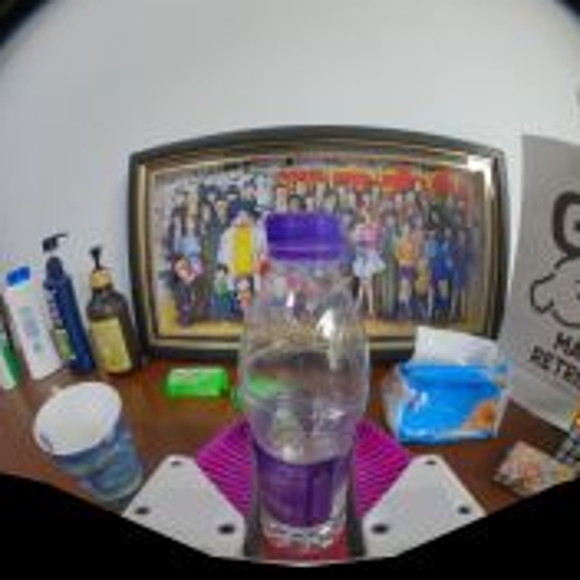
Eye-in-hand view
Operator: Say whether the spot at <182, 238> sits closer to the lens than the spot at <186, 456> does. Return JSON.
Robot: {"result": false}
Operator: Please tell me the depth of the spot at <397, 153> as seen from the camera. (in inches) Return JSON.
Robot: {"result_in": 14.3}
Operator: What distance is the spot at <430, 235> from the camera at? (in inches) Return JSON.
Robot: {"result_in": 15.2}
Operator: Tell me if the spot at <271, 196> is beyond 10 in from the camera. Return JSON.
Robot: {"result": true}
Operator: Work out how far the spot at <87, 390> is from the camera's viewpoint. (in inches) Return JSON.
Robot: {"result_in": 8.1}
